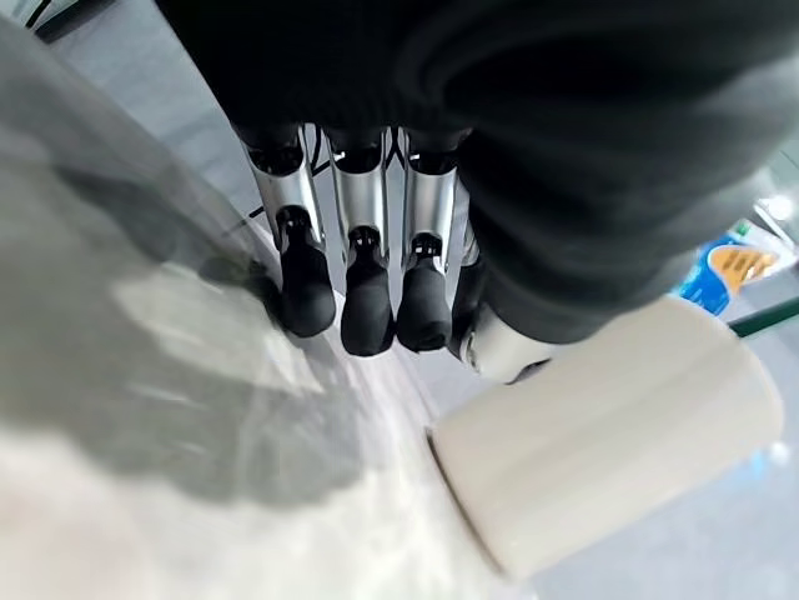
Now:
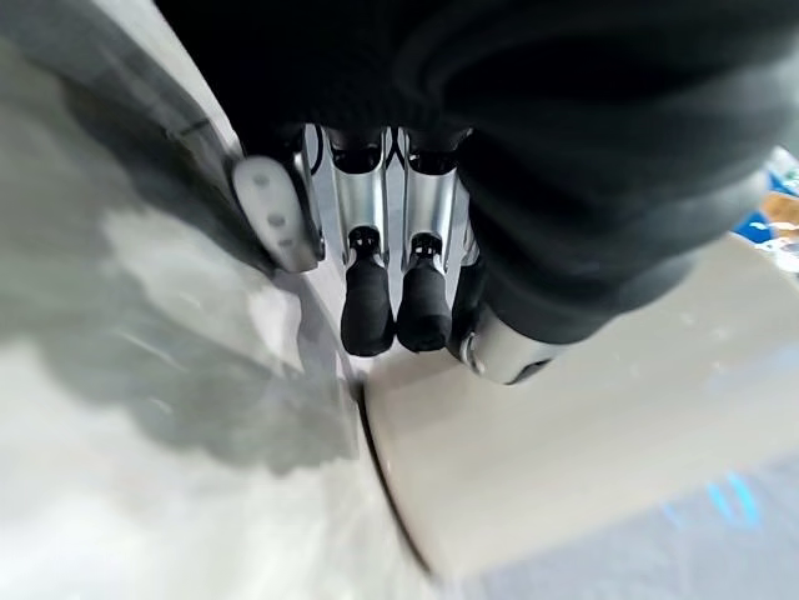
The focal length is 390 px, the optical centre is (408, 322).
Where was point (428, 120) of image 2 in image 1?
on the gripper
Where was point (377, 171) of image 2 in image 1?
on the gripper
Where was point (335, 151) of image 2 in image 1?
on the gripper
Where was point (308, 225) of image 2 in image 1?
on the gripper
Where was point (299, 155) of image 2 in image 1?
on the gripper
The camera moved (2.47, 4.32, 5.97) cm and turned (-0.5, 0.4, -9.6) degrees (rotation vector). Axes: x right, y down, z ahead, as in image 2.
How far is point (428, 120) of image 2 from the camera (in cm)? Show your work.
In image 1: it moves with the camera, so can't triangulate
Depth ~ 6.2 cm
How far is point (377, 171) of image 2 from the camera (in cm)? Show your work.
In image 1: it moves with the camera, so can't triangulate
Depth ~ 12.7 cm
